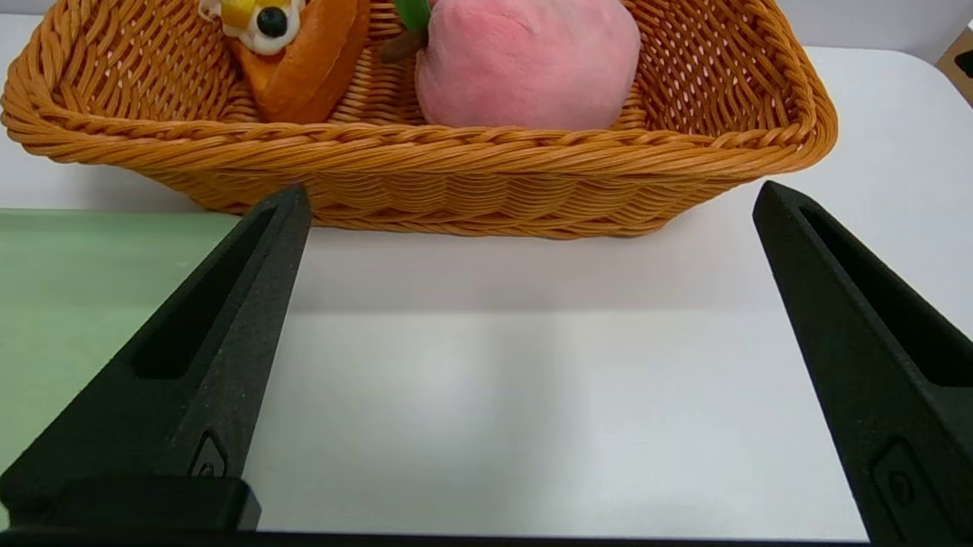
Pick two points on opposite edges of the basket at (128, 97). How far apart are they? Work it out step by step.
True span ≈ 29.3 cm
Edges: (10, 68), (812, 68)
Apparent span = 812 - 10 = 802 px
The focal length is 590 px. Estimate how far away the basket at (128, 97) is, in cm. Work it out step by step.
Distance = focal length * true span / apparent span = 590 * 29.3 / 802 = 21.6 cm
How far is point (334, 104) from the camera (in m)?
0.293
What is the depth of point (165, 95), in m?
0.262
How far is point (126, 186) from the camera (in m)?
0.287
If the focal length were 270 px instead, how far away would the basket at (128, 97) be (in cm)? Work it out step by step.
Distance = focal length * true span / apparent span = 270 * 29.3 / 802 = 9.9 cm
